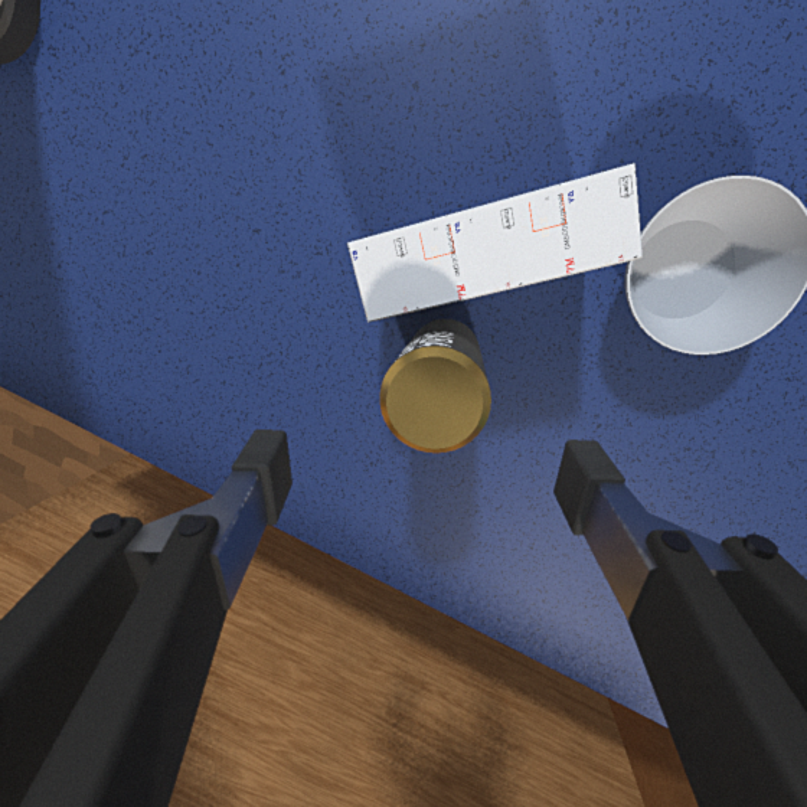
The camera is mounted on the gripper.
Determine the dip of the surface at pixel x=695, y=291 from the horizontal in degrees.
0 deg.

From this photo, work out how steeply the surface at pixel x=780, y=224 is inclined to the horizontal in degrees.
70 deg.

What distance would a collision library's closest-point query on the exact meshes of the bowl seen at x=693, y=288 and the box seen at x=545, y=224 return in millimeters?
13 millimetres.

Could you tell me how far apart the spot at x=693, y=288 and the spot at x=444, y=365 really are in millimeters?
207 millimetres.

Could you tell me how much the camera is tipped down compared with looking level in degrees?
71 deg.

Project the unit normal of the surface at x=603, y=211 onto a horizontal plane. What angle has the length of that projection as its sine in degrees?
0 deg.

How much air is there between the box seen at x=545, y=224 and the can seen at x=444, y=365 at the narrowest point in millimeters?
15 millimetres.

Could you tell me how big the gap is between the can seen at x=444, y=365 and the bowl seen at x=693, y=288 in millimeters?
92 millimetres.

